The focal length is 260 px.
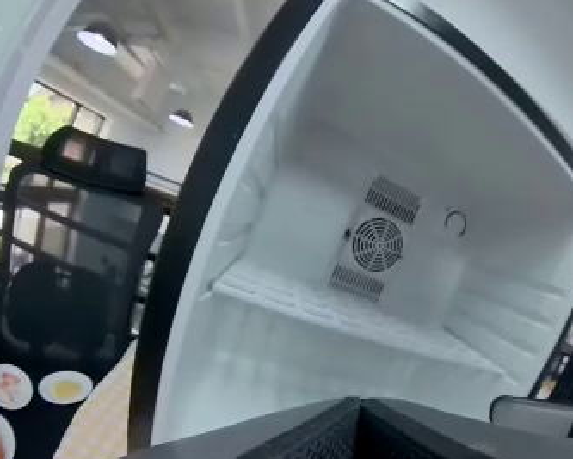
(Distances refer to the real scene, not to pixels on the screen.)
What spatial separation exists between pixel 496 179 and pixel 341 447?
1.125 feet

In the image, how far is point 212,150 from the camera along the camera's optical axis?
156mm

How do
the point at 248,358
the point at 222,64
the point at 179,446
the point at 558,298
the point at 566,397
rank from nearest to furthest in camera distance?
the point at 179,446 → the point at 566,397 → the point at 558,298 → the point at 248,358 → the point at 222,64

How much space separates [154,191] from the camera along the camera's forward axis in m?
0.914

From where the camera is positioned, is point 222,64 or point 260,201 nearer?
point 260,201

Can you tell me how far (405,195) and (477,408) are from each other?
1.091 ft

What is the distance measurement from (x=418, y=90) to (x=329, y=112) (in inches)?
5.55

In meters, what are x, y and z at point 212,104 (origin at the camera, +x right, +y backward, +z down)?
(-1.182, -4.001, -1.934)

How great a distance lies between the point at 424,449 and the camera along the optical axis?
0.051 m

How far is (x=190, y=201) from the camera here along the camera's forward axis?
0.517 feet

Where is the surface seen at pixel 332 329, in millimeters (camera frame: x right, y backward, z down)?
(37, -205, 84)

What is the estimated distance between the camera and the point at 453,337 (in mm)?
328

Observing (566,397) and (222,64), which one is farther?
(222,64)

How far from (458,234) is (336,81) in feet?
1.028

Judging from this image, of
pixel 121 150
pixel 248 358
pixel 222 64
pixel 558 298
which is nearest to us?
pixel 558 298

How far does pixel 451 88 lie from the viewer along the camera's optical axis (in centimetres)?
18.6

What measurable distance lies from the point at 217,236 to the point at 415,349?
0.206 metres

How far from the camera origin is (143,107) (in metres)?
3.957

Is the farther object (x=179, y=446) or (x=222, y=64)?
(x=222, y=64)

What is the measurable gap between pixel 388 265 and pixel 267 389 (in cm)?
26.0

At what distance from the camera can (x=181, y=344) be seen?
0.165 meters

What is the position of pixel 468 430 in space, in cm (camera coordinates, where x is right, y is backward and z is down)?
(5.4, -5.2, 6.2)

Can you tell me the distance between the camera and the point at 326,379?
0.382m
